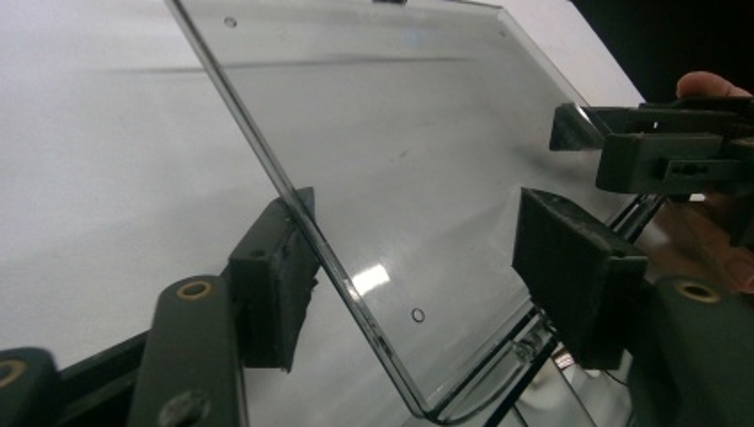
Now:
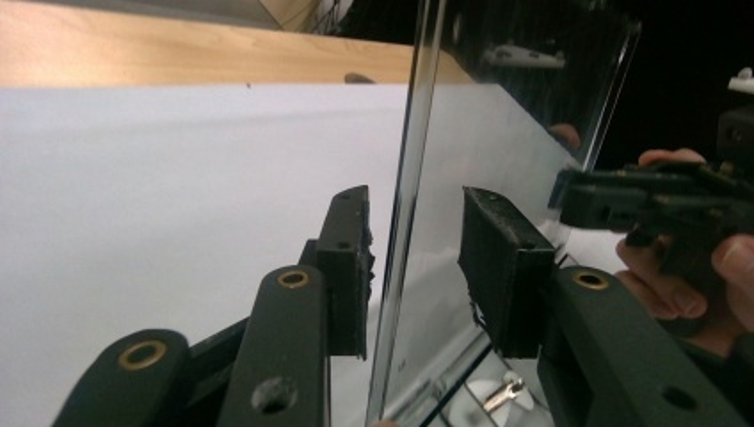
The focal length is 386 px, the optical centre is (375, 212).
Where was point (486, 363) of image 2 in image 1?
hidden
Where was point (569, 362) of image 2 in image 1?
on the gripper
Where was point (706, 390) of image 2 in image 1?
on the gripper
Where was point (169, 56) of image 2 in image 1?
out of view
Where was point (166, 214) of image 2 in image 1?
[155, 61]
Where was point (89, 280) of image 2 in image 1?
[31, 126]
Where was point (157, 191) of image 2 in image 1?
[145, 29]
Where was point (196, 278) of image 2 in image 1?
[190, 152]
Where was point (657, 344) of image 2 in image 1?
on the gripper
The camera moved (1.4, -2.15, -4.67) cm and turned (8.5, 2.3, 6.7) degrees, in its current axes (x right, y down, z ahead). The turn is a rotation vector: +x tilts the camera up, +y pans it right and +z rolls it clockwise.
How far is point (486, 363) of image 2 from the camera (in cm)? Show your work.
Match in image 1: hidden, so can't triangulate
Depth ≈ 20.5 cm
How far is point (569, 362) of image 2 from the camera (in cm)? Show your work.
Match in image 1: it moves with the camera, so can't triangulate
Depth ≈ 7.0 cm
